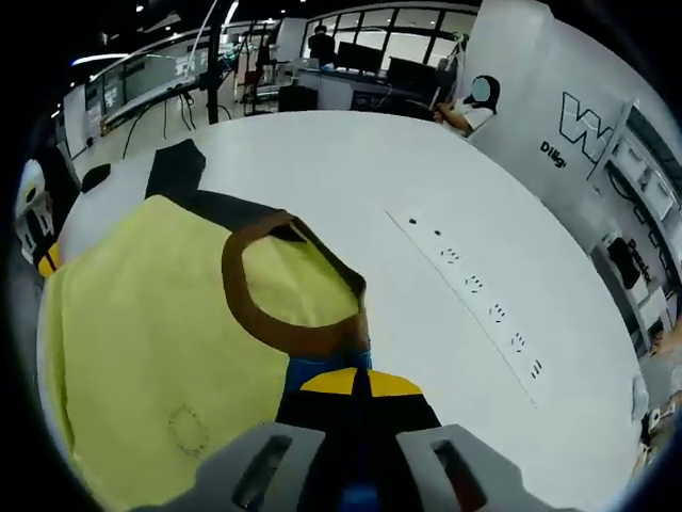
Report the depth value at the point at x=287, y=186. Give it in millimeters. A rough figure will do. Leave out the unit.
255
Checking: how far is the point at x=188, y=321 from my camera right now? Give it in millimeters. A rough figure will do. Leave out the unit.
124
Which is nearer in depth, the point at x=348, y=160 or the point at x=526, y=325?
point at x=526, y=325
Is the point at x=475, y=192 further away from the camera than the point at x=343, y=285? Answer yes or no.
Yes
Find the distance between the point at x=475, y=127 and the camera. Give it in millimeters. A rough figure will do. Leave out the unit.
1254
